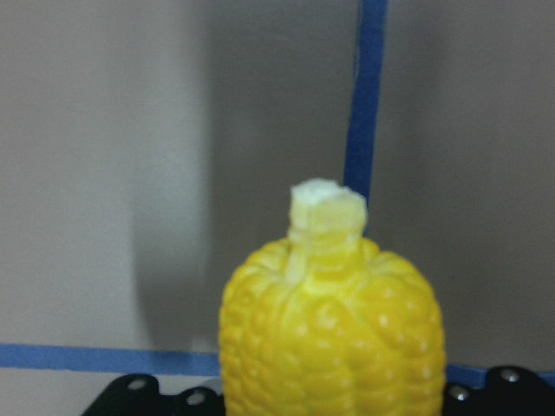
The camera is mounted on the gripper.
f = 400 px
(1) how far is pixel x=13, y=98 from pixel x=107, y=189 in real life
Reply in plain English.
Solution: It's about 4.5 centimetres.
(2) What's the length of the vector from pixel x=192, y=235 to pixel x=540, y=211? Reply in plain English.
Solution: Roughly 13.4 centimetres.
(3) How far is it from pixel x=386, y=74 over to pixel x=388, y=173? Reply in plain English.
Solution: roughly 3.6 centimetres
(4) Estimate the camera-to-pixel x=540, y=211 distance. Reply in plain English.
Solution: Somewhere near 15.5 centimetres.
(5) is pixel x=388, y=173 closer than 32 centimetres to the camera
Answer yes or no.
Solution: Yes.
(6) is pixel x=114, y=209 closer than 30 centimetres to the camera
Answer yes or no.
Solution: Yes.
